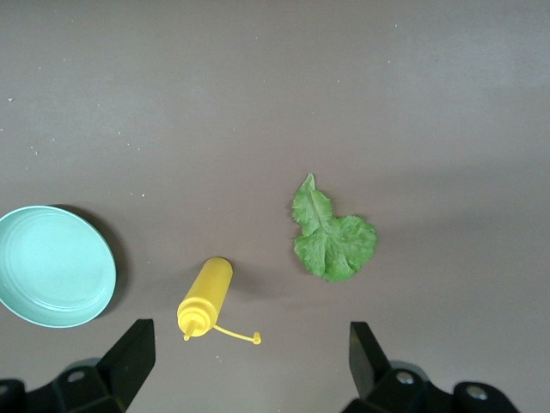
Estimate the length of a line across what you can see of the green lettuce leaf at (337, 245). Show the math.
True size ≈ 14.0 cm
Edges: (293, 208), (361, 265)
Size in pixels = sqrt((361 - 293)^2 + (265 - 208)^2) = 89 px
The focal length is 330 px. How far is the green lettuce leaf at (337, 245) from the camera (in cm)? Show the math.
Depth = focal length * true size / size in pixels = 330 * 14.0 / 89 = 51.9 cm
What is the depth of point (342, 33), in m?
0.45
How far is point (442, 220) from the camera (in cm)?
50.7
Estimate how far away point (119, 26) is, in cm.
44.6
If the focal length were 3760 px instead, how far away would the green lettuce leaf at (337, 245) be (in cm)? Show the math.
Depth = focal length * true size / size in pixels = 3760 * 14.0 / 89 = 591.5 cm
